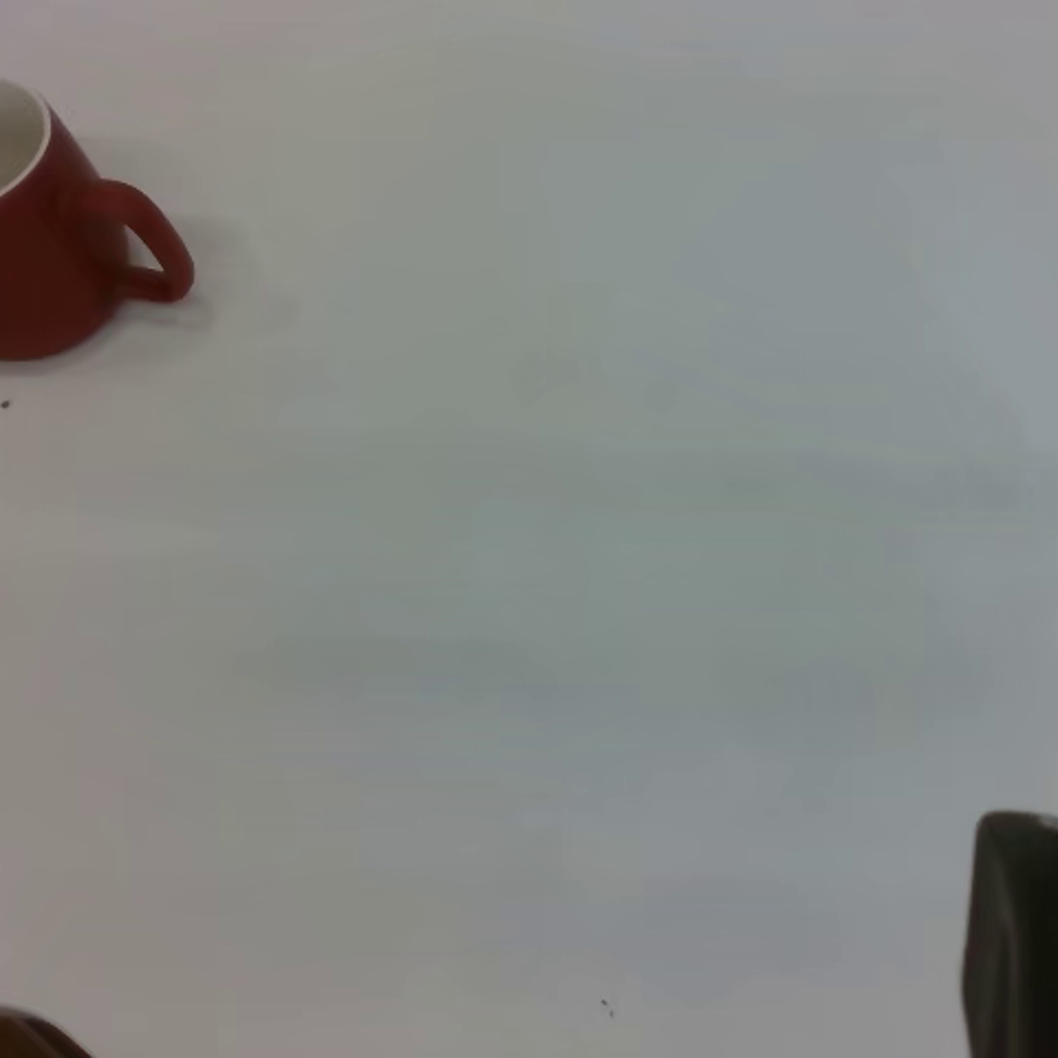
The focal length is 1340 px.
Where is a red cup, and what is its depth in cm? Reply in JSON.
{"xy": [3, 232], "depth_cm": 50.8}
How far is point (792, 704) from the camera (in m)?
0.498
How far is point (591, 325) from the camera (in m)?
0.586
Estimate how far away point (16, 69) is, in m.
0.670
